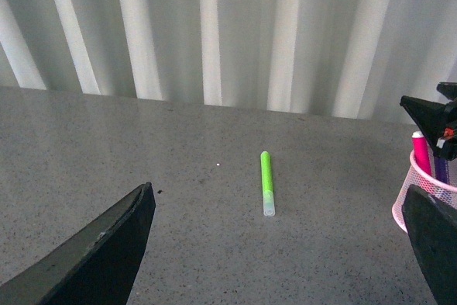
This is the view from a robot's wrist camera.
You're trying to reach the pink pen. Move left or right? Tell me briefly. Right for the pink pen.
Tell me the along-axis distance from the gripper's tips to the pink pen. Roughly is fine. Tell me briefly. 0.23 m along the approach axis.
